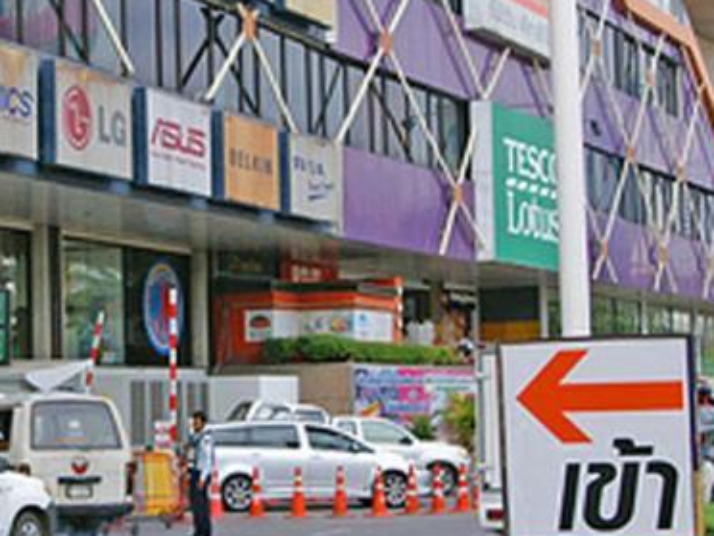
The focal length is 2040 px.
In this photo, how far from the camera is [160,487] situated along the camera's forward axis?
32.7m

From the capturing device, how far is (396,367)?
47057mm

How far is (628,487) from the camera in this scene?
37.7 feet

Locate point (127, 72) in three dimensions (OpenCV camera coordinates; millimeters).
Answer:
(-4074, -3482, 36036)

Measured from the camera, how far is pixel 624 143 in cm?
6372

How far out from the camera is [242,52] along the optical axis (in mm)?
40906

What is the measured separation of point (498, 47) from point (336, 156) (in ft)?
39.8

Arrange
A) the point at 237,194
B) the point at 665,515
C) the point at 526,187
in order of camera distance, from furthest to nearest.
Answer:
the point at 526,187, the point at 237,194, the point at 665,515

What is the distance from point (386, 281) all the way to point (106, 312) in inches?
382

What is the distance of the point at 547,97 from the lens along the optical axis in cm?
5821

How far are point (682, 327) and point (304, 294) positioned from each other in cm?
2974

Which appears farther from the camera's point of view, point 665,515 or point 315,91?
point 315,91

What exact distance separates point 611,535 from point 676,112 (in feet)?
196

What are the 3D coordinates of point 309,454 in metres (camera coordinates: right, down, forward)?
(-0.81, 3.18, 34.96)

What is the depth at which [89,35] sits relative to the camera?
35.3m

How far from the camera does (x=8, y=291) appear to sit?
3341 cm

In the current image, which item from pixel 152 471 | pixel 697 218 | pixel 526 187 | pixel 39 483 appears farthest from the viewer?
pixel 697 218

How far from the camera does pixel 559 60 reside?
55.6 ft

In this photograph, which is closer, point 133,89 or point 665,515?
point 665,515

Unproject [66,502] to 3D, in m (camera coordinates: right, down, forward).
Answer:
(-3.86, 3.11, 26.92)

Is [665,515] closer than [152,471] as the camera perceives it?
Yes

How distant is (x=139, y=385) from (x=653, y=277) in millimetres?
27451

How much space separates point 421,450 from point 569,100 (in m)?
21.0
